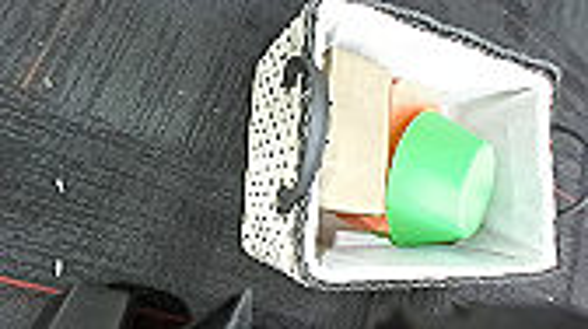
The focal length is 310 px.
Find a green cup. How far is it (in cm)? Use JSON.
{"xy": [442, 169], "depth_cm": 39.3}
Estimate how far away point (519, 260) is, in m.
0.420
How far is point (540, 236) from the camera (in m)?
0.428
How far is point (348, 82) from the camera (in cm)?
33.2
